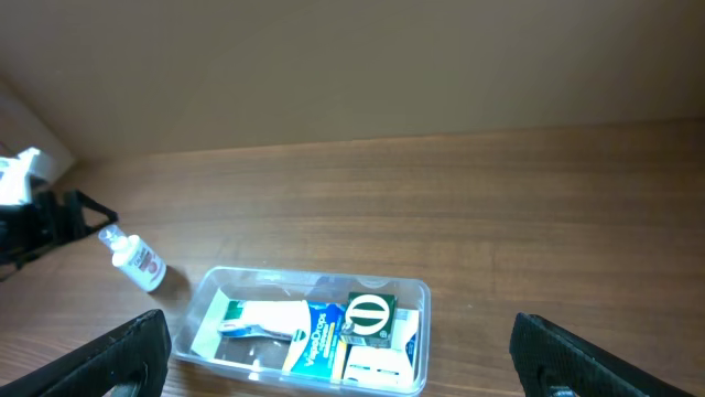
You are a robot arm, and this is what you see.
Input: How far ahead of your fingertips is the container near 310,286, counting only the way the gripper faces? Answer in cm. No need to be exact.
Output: 33 cm
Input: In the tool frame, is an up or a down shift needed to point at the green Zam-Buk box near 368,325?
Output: down
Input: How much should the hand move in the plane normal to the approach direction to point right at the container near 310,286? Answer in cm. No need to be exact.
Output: left: 6 cm, down: 25 cm
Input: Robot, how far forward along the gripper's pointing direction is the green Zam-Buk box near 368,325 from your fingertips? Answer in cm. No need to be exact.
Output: 26 cm
